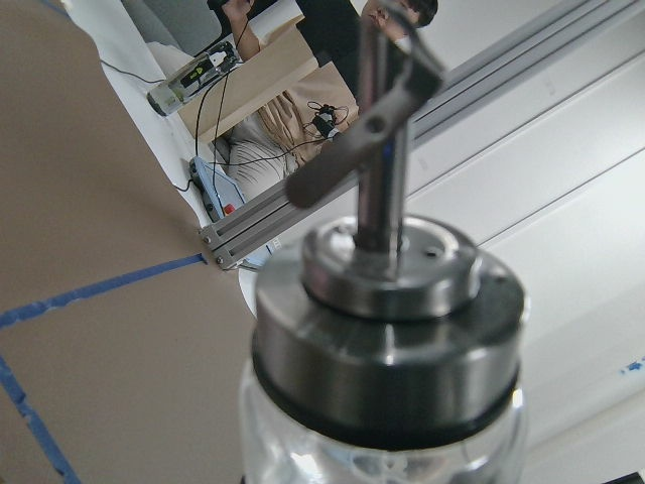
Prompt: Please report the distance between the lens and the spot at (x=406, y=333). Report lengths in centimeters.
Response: Maybe 15.2 cm.

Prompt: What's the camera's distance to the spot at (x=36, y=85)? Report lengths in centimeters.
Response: Its depth is about 60.2 cm.

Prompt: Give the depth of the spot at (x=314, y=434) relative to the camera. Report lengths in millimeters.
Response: Roughly 158 mm.

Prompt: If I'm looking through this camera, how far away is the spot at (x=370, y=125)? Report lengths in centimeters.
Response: About 15.6 cm.

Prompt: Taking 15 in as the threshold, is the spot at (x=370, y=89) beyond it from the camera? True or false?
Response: false

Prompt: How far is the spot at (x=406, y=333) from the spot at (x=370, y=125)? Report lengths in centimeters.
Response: Just about 7.0 cm.

